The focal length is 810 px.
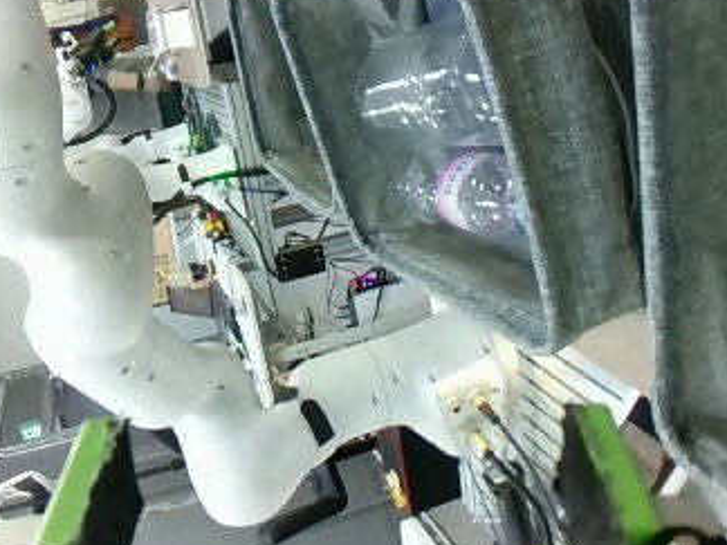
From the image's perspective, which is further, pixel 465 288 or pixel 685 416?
pixel 465 288

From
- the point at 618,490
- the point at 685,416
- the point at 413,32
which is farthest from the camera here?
the point at 413,32

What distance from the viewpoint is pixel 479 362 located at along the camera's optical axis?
3.212 feet

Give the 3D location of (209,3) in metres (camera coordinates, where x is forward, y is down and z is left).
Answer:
(2.062, -0.722, 0.414)

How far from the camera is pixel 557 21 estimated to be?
13.66 inches

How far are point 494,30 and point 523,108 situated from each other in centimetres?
3.8

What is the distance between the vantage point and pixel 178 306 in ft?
10.341

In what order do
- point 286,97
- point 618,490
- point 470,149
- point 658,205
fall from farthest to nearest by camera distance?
1. point 286,97
2. point 470,149
3. point 658,205
4. point 618,490

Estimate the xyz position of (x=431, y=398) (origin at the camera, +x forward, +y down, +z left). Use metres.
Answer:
(0.982, 0.155, -0.084)

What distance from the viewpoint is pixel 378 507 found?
15.370 ft

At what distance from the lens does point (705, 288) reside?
308 millimetres

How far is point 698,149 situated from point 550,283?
112 millimetres

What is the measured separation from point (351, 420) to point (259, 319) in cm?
143.9

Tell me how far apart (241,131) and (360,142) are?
1622 millimetres

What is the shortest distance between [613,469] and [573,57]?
0.274m

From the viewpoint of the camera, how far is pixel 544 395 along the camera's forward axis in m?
0.885

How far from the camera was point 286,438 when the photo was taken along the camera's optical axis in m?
0.917

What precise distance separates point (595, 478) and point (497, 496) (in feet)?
3.145

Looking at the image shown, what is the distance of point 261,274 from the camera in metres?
2.410

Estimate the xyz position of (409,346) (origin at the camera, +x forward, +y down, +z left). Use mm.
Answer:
(994, 92, -57)

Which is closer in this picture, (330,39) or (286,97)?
(330,39)

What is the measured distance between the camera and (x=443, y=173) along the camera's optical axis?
53.4 cm

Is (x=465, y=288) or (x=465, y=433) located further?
(x=465, y=433)
